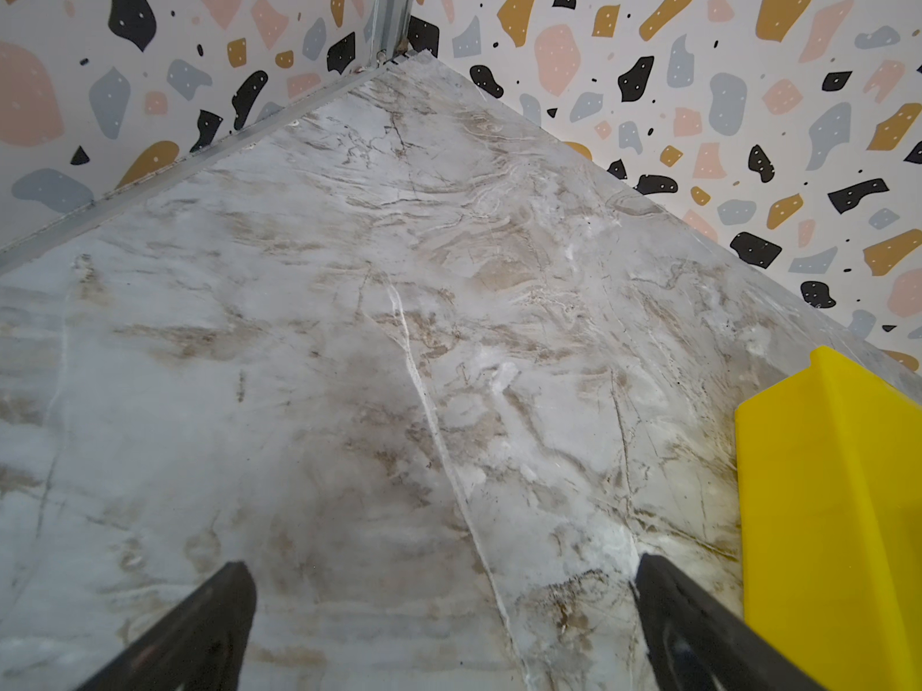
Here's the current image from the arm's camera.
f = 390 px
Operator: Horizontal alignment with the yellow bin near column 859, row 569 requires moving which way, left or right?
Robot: Right.
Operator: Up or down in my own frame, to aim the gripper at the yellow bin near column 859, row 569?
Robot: Down.
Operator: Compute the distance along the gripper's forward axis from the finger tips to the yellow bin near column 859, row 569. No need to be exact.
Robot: 6 cm.
